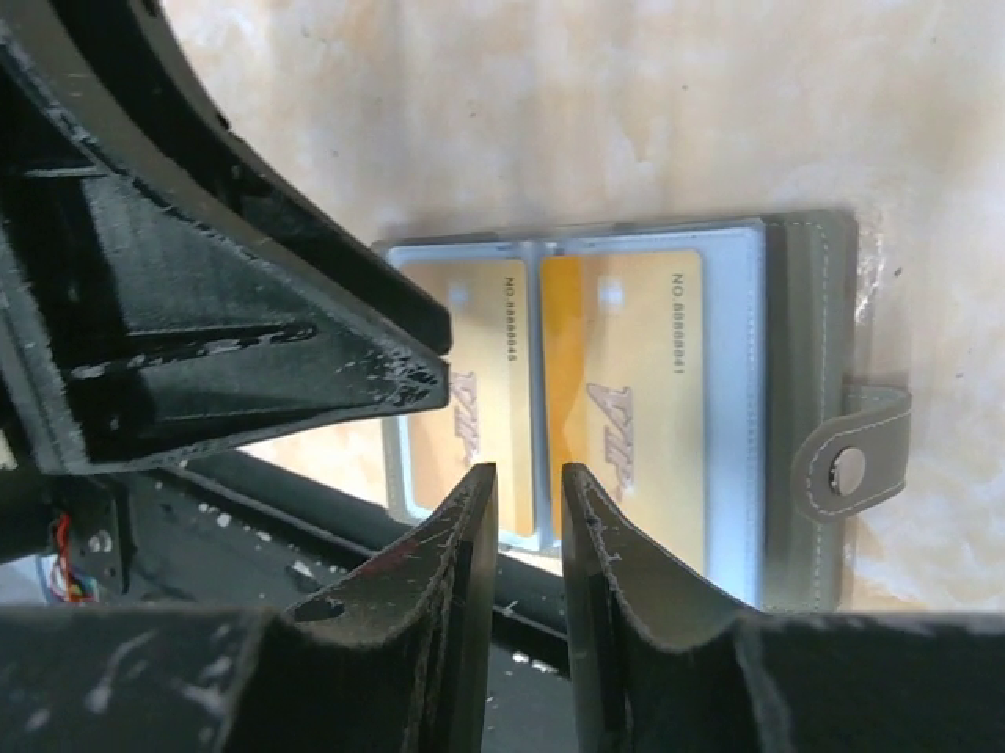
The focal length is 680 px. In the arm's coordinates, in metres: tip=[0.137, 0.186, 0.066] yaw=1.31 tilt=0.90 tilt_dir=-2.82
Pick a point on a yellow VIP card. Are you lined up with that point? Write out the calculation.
Yellow VIP card: at (622, 298)
Where the gripper would land if lowered straight down: (621, 437)
Offset right in the image ≈ 0.000 m
Offset up in the image ≈ 0.037 m
Image right, in the arm's axes = (cos(yaw), sin(yaw)) = (cos(1.31), sin(1.31)) = (0.258, 0.966)
Image up, in the arm's axes = (-sin(yaw), cos(yaw)) = (-0.966, 0.258)
Move = offset right × image right + offset up × image up = 0.000 × (0.258, 0.966) + 0.037 × (-0.966, 0.258) = (-0.036, 0.010) m
Goal = tip + move = (0.137, 0.186) + (-0.036, 0.010) = (0.101, 0.196) m
Length of the move = √((-0.036)² + 0.010²) = 0.037 m
Lined up (within 0.02 m)? 0.037 ≥ 0.02, so no
